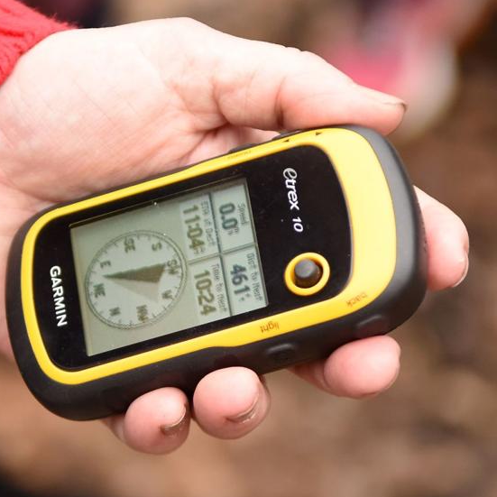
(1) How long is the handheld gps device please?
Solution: 10.0 centimeters
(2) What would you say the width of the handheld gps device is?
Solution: 4.8 centimeters
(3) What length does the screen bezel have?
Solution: 7.7 centimeters
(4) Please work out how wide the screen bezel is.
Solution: 4.1 centimeters
